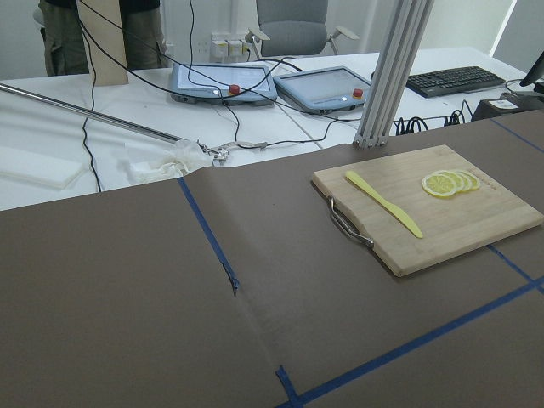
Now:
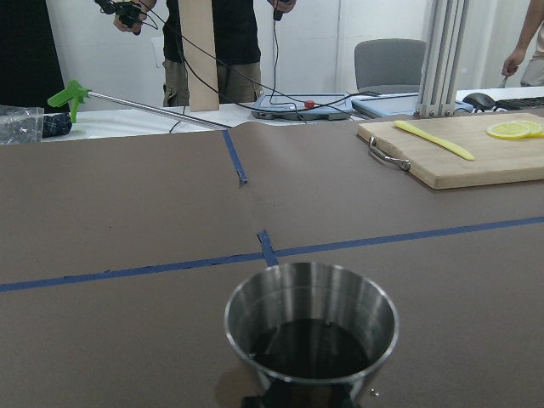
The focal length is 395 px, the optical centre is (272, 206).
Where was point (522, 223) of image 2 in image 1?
[467, 319]
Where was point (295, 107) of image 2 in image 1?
[219, 92]
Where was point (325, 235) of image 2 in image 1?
[332, 364]
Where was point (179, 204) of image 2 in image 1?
[186, 333]
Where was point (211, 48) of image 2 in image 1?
[116, 16]
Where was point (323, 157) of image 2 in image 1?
[293, 229]
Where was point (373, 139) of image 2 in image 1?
[333, 201]
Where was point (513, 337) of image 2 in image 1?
out of view
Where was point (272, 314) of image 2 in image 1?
out of view
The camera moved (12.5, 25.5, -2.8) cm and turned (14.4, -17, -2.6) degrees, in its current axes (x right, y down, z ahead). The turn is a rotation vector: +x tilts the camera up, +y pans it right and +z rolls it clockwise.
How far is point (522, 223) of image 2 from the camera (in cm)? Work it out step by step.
Same point in image 1: (467, 319)
Lens distortion: small
With the camera's turn undone = (467, 319) rotated by (-14.4, 17, 2.6) degrees = (678, 501)
Disparity in y = 501 - 223 = 278 px
Pixels from centre = 501 - 206 = 295 px
Depth = (focal length * move down - pixels from centre * move ahead) / disparity = (395 * 25.5 - 295 * (-2.8)) / 278 = (10072.5 - (-826)) / 278 = 10898.5 / 278 = 39.2 cm
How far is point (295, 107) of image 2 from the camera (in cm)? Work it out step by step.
Same point in image 1: (219, 92)
Lens distortion: small
With the camera's turn undone = (219, 92) rotated by (-14.4, 17, 2.6) degrees = (340, 195)
Disparity in y = 195 - 107 = 88 px
Pixels from centre = 195 - 206 = -11 px
Depth = (focal length * move down - pixels from centre * move ahead) / disparity = (395 * 25.5 - (-11) * (-2.8)) / 88 = (10072.5 - 30.8) / 88 = 10041.7 / 88 = 114.1 cm
